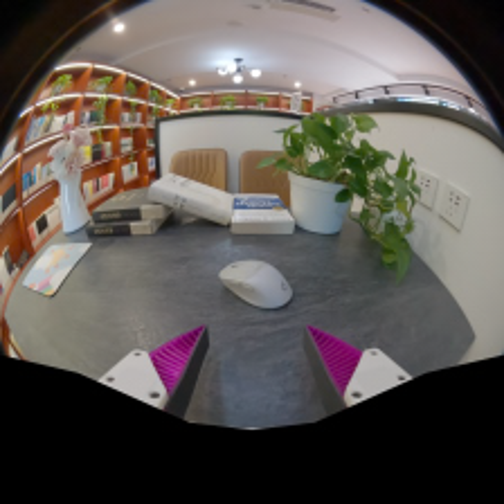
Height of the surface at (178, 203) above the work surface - 63 mm
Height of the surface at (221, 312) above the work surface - 0 mm
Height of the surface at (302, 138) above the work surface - 214 mm
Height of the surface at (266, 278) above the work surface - 34 mm
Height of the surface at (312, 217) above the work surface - 40 mm
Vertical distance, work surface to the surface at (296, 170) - 139 mm
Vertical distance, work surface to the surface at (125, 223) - 32 mm
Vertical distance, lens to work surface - 200 mm
